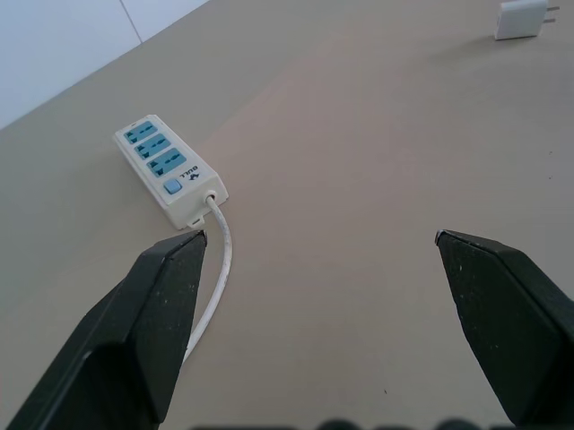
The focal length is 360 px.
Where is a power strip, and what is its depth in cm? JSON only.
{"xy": [178, 178], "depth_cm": 31.6}
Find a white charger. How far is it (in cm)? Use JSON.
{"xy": [521, 17], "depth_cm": 39.4}
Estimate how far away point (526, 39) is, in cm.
41.8
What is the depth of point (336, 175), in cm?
33.8
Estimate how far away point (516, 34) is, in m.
0.41
